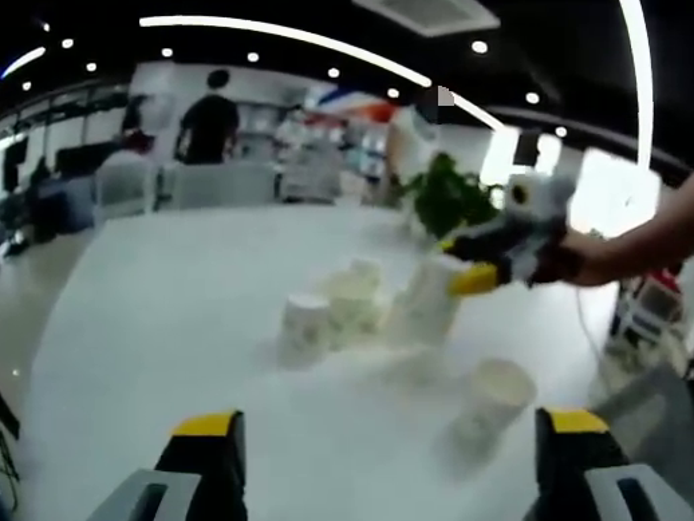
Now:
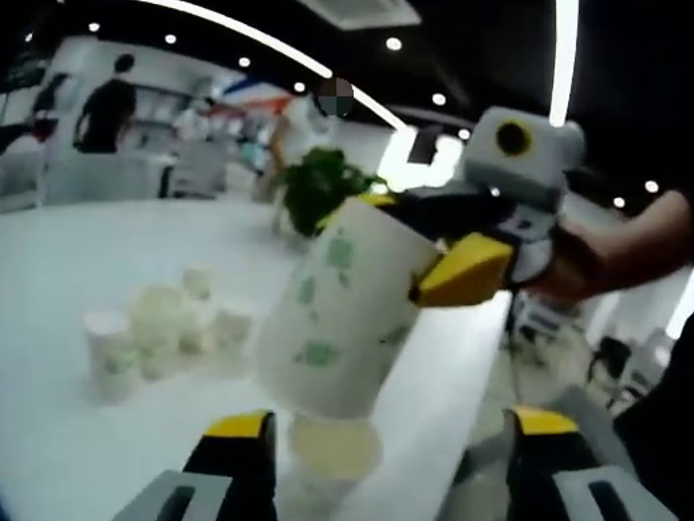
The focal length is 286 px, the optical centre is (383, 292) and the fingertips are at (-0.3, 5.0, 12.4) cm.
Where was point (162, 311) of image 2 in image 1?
[352, 291]
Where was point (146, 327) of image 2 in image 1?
[343, 303]
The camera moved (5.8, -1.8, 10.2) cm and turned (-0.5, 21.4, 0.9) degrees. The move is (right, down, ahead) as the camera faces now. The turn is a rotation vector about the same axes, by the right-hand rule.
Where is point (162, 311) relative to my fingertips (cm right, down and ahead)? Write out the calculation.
In image 1: (352, 291)
Lens distortion: too large to triangulate
Estimated depth ~ 23.1 cm
Right of the camera ~ -23.0 cm
Down from the camera ~ 2.0 cm
Offset = (right, down, depth) - fingertips = (-23.0, 2.0, 23.1) - (-0.3, 5.0, 12.4) = (-22.7, -3.0, 10.7) cm
If I closed now, would that point be between the fingertips? no
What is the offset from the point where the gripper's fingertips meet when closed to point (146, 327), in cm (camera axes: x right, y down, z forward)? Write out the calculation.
In image 1: (343, 303)
Lens distortion: too large to triangulate
Estimated depth ~ 20.7 cm
Right of the camera ~ -23.3 cm
Down from the camera ~ 3.5 cm
Offset = (right, down, depth) - fingertips = (-23.3, 3.5, 20.7) - (-0.3, 5.0, 12.4) = (-23.0, -1.5, 8.3) cm
If I closed now, would that point be between the fingertips? no
